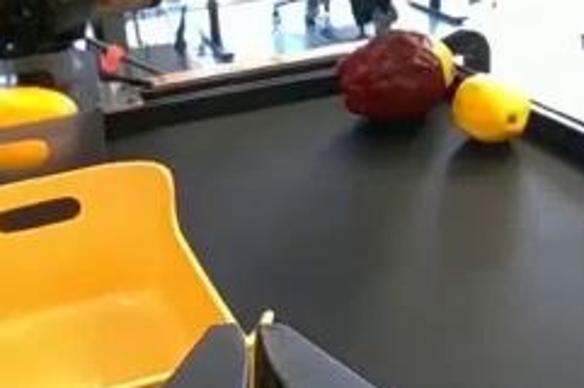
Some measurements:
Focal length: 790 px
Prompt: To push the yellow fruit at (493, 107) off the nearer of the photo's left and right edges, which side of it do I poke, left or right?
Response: Left.

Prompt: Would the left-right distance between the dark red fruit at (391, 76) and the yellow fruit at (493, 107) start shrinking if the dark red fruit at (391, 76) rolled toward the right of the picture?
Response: Yes.

